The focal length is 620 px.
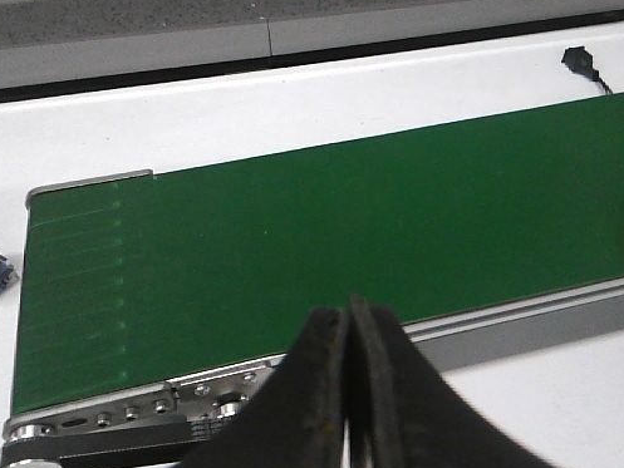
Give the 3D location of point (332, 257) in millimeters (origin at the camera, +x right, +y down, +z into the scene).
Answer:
(12, 14, 371)

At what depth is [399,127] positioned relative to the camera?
1.775 ft

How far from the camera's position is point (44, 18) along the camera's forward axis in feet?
1.680

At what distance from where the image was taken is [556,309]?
36.1 cm

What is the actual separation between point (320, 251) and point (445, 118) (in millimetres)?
236

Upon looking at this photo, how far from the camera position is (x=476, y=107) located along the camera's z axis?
1.819ft

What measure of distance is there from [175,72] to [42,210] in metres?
0.235

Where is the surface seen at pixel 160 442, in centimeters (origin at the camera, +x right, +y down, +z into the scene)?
(-7.6, 10.4, 32.3)

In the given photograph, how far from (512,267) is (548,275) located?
0.020 meters

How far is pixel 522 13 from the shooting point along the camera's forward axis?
601 mm

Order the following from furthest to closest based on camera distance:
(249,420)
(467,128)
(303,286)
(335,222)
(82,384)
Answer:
(467,128) > (335,222) > (303,286) > (82,384) > (249,420)

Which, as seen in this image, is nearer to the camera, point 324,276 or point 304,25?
point 324,276

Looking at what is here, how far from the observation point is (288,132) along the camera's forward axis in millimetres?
539

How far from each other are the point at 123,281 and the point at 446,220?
197 mm

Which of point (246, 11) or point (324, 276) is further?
point (246, 11)

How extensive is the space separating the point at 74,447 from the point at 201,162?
10.42 inches

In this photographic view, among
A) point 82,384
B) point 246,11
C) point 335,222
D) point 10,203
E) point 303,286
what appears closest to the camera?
point 82,384

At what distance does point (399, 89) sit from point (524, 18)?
15.8 cm

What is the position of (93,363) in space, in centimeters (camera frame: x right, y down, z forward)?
(-11.3, 6.7, 33.4)

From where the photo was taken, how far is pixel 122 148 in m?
0.529

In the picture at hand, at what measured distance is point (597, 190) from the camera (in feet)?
1.303

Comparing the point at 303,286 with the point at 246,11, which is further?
the point at 246,11

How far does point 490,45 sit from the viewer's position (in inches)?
23.96
